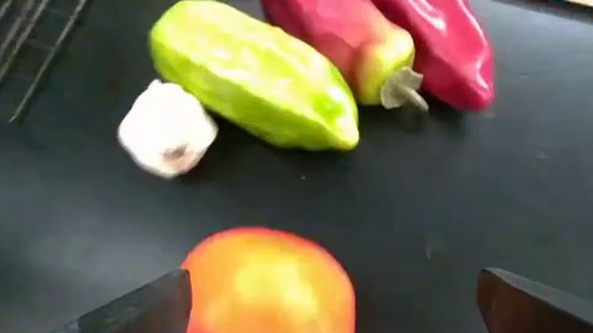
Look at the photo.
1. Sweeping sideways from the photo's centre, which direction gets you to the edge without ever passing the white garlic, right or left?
right
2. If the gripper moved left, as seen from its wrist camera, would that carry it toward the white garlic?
yes
